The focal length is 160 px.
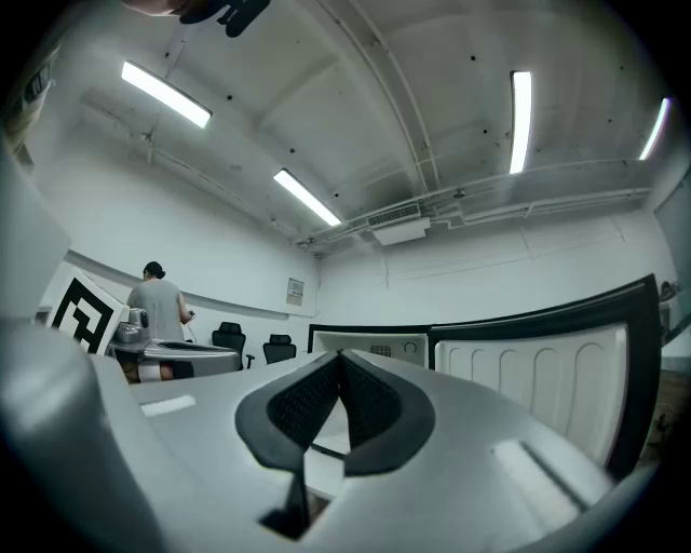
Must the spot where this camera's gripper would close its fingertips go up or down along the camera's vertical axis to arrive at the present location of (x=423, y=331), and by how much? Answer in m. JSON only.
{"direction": "down", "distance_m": 0.103}

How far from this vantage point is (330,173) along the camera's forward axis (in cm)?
226.7

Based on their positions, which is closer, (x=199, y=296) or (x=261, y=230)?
(x=199, y=296)

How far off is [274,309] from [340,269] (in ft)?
5.43

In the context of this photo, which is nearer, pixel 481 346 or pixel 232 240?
pixel 481 346

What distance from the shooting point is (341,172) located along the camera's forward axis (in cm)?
224.6

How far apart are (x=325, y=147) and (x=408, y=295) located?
2.62 metres

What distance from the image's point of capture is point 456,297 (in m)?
2.28

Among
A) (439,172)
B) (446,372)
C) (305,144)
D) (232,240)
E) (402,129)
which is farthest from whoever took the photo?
(232,240)

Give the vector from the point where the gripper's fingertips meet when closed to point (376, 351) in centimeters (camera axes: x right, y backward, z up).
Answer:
(13.9, -53.0, -27.0)

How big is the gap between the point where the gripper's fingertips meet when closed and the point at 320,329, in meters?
0.48

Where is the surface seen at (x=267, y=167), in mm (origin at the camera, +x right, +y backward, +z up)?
(-1149, -2046, 1577)

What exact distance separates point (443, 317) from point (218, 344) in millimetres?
3510

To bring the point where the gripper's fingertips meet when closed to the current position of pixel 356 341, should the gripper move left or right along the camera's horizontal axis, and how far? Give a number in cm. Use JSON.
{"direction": "right", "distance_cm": 6.0}

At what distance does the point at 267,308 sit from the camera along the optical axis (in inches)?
112.89

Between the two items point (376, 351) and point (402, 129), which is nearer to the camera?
point (376, 351)

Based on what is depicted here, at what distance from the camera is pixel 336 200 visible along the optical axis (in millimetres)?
2814

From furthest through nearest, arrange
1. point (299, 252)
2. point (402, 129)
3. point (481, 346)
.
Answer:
point (299, 252) → point (402, 129) → point (481, 346)

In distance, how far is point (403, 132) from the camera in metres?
1.56

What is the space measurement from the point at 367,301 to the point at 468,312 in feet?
5.78

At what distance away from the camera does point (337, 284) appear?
3.66 m

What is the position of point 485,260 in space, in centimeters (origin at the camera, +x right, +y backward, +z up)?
(224.2, -213.0, 21.1)

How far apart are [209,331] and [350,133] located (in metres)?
3.43

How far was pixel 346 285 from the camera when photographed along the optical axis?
11.564ft

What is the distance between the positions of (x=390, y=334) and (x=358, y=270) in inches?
118.32

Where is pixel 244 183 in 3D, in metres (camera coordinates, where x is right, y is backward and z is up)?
(-1.655, -2.253, 1.507)

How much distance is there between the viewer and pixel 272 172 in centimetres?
213.1
